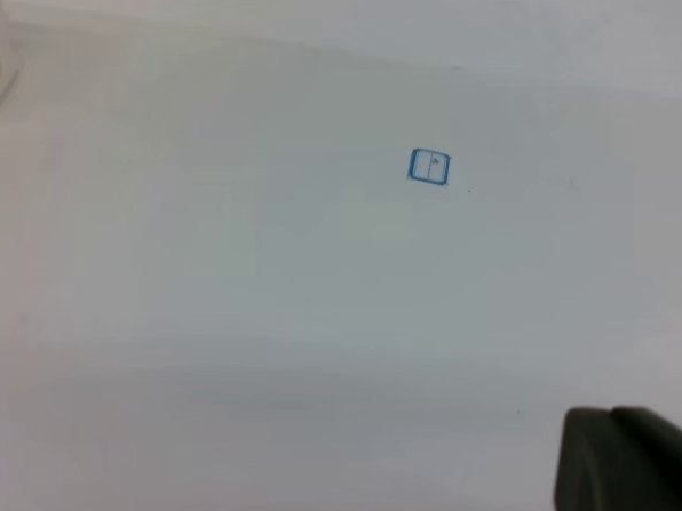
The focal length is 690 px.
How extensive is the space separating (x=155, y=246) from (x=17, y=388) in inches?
3.91

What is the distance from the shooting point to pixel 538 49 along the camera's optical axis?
21.91 inches

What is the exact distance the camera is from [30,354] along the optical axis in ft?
0.934

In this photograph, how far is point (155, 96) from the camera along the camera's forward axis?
1.463 feet

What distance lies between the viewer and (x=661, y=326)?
37.3cm

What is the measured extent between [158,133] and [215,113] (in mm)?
44

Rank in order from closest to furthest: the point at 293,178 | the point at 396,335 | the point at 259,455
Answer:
the point at 259,455
the point at 396,335
the point at 293,178

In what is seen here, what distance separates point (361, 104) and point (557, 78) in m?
0.185

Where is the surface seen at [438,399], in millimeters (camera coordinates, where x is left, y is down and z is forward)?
(-43, 64, 308)

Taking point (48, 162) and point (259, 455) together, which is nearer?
point (259, 455)

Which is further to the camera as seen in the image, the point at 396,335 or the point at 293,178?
the point at 293,178

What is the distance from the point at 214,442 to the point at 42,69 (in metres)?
0.295

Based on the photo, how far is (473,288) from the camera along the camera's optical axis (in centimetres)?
36.7

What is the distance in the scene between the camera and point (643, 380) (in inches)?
13.43

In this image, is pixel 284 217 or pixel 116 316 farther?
pixel 284 217

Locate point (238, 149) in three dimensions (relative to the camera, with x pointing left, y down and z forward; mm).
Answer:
(62, -64, 421)

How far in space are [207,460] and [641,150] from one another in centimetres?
39.7

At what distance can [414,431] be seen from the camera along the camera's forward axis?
29.3cm

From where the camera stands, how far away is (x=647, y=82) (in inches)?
22.83

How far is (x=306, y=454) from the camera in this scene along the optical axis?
10.81 inches

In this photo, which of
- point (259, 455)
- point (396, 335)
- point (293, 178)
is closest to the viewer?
point (259, 455)

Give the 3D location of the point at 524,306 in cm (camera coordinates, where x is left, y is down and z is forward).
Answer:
(-9.5, 2.7, 36.4)

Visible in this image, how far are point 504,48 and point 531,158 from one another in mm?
123
